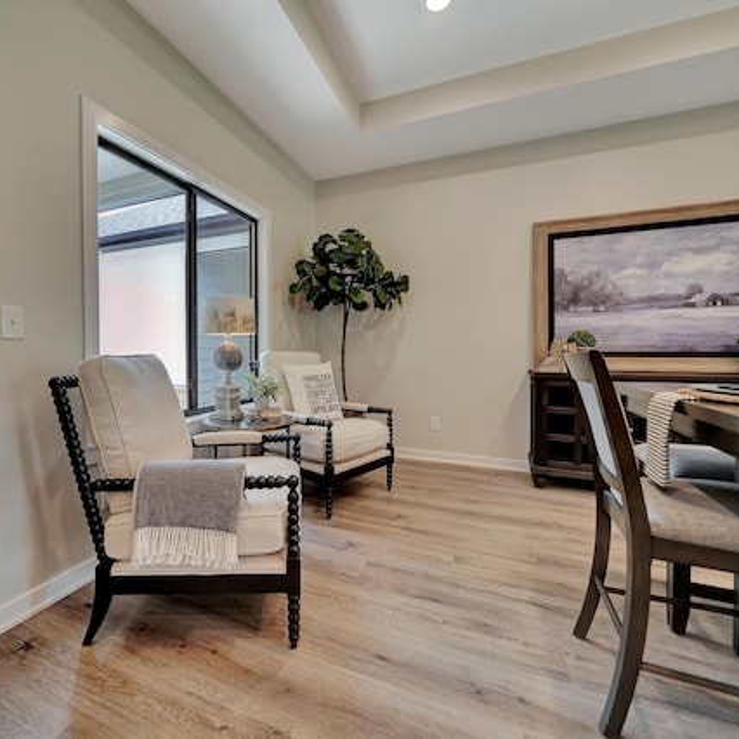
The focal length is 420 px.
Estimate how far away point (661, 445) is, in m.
1.241
